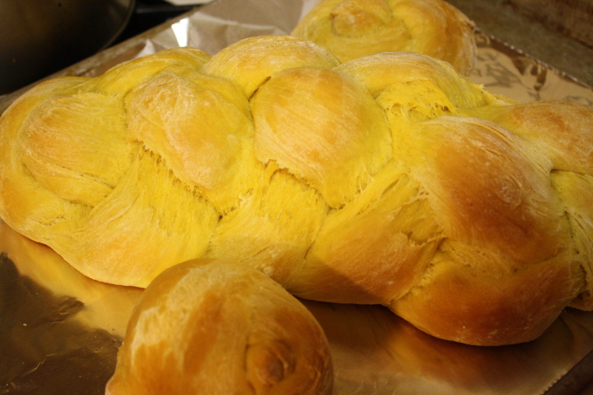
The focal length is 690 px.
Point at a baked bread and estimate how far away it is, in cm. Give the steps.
Pixel: (221, 337)
Edges: (127, 332), (326, 341)
Apparent size = sqrt((326 - 127)^2 + (341 - 332)^2) = 199 px
True size ≈ 8.5 cm
Depth = focal length * true size / apparent size = 690 * 8.5 / 199 = 29.5 cm
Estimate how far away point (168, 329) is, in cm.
29.3
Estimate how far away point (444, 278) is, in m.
0.35
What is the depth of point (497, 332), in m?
0.35
